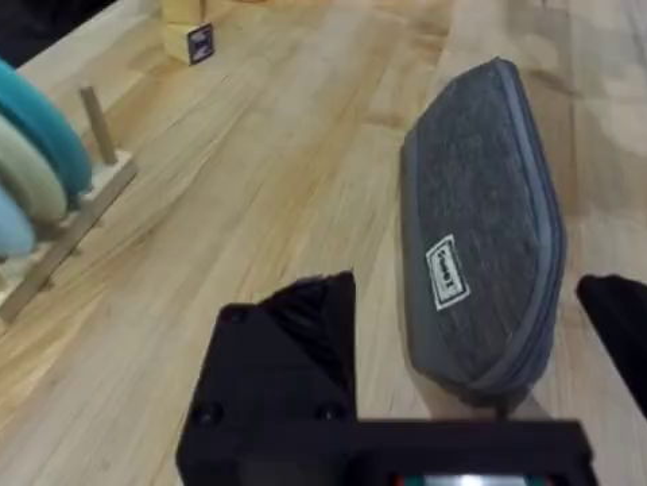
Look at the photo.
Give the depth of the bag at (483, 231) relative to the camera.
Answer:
24 cm
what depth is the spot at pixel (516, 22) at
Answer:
56 cm
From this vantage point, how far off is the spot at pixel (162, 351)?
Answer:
26 cm
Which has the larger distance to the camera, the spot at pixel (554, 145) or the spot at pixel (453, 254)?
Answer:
the spot at pixel (554, 145)
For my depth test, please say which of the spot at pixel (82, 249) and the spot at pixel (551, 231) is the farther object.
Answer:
the spot at pixel (82, 249)
